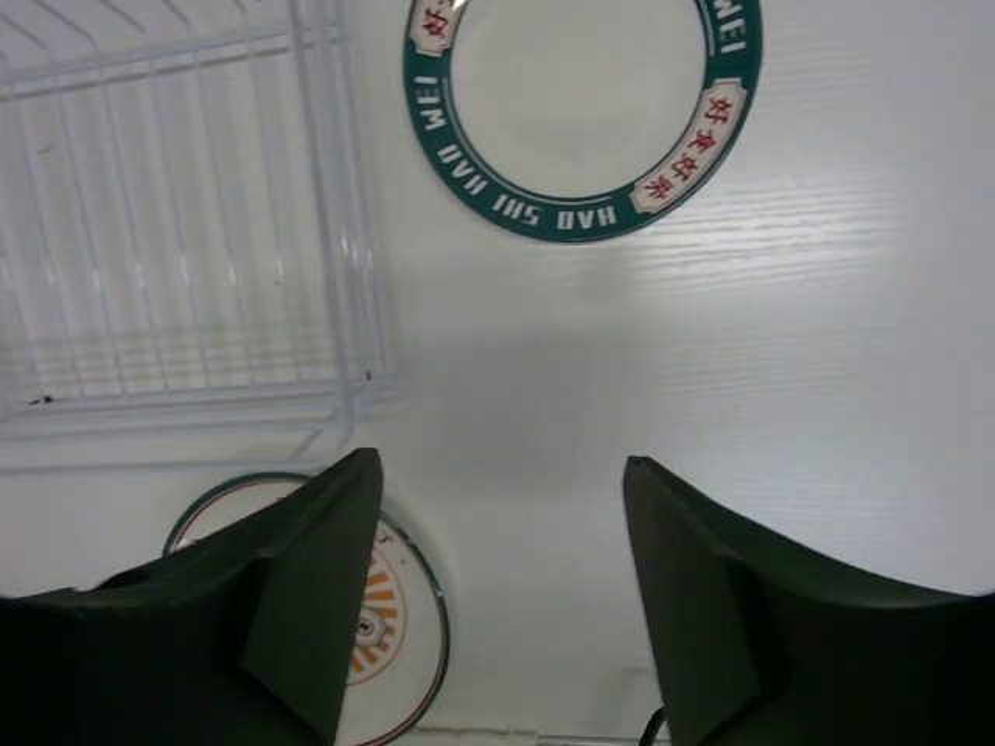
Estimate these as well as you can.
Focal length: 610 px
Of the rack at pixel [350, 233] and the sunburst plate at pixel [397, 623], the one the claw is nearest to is the rack.
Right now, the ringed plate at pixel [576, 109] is 0.247 metres from the gripper tips.
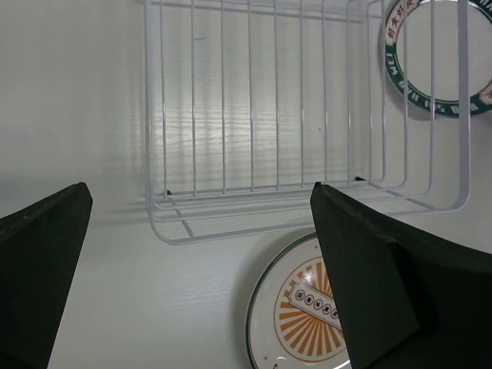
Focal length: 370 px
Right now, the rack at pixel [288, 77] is 0.302 metres from the gripper tips.
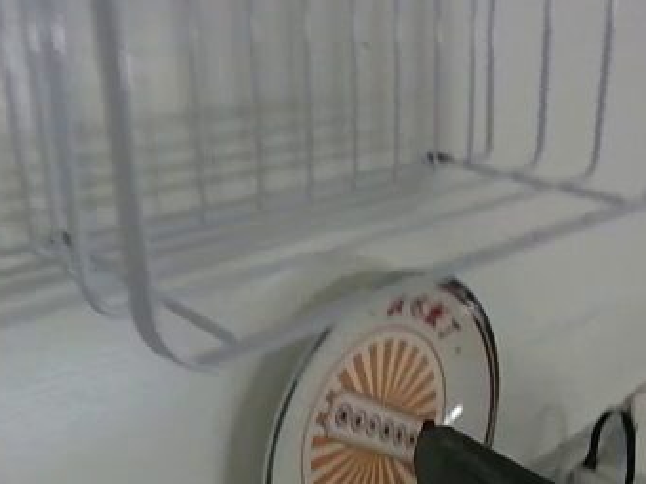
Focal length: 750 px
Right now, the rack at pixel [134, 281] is 0.171 metres from the gripper tips.
